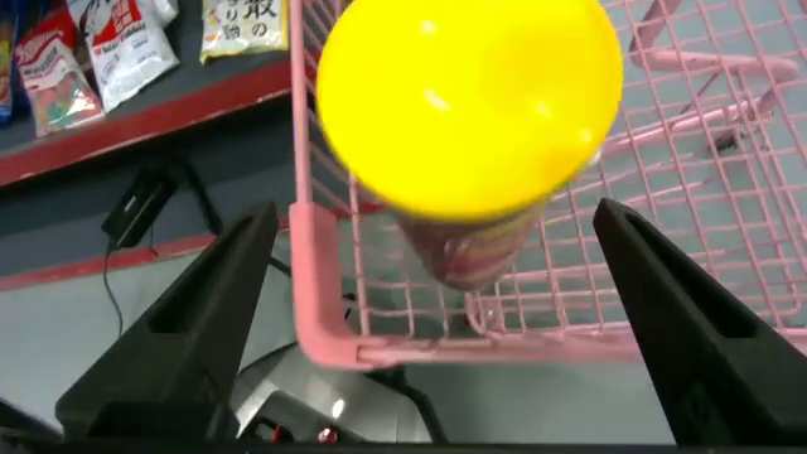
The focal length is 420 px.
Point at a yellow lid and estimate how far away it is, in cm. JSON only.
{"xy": [469, 86], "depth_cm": 8.3}
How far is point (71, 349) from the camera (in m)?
1.167
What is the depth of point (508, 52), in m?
0.083
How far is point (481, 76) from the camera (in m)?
0.083
